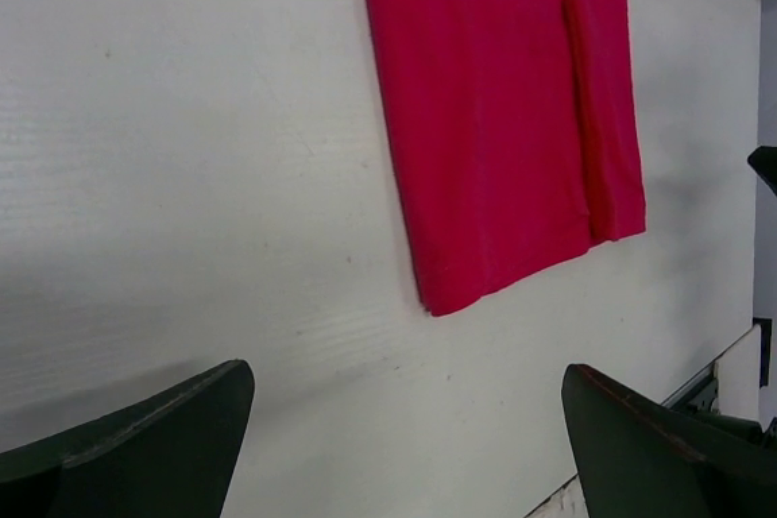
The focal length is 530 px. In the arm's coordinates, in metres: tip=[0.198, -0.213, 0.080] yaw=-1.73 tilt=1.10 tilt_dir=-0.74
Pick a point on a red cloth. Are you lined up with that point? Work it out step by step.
Red cloth: at (505, 73)
Going straight down, the gripper lands at: (281, 352)
Error right in the picture ~ 0.121 m
Error up in the picture ~ 0.133 m
Picture right, in the arm's axes = (cos(yaw), sin(yaw)) = (cos(-1.73), sin(-1.73)) = (-0.159, -0.987)
Picture up, in the arm's axes = (-sin(yaw), cos(yaw)) = (0.987, -0.159)
Move = error right * picture right + error up * picture up = 0.121 * (-0.159, -0.987) + 0.133 * (0.987, -0.159) = (0.112, -0.141) m
Goal = tip + move = (0.198, -0.213) + (0.112, -0.141) = (0.310, -0.354) m
Distance to move = sqrt(0.112**2 + (-0.141)**2) = 0.180 m
Lined up (within 0.02 m)? 0.180 >= 0.02, so no
